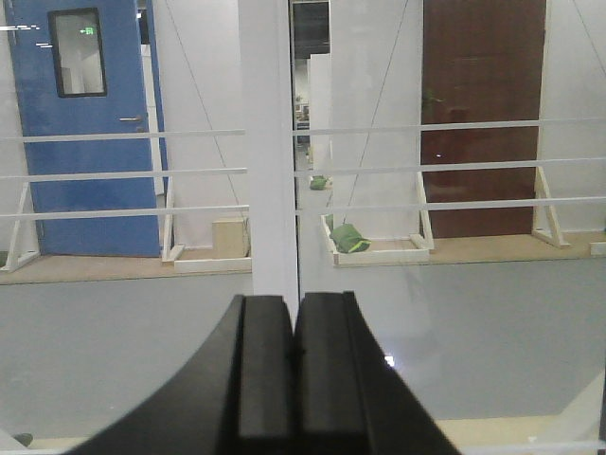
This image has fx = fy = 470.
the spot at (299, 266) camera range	0.77 m.
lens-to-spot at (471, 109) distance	0.81 m.
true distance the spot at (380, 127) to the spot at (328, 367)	0.73 m.
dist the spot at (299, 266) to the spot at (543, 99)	0.50 m.
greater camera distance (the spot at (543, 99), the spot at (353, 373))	The spot at (543, 99).
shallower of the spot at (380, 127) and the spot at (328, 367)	The spot at (328, 367).
